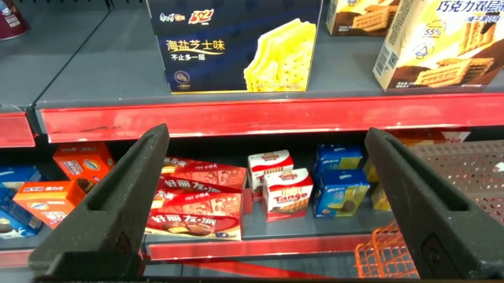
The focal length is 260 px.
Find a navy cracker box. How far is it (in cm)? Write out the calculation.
Position in the image: (236, 43)
Edge pixels: (159, 46), (313, 46)
Apparent size = 313 − 159 = 154 px
True size ≈ 16.5 cm
Distance from the camera = focal length × true size ÷ apparent size = 260 × 16.5 ÷ 154 = 27.9 cm
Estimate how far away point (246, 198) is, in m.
0.580
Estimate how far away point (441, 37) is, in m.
0.269
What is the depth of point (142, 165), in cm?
9.2
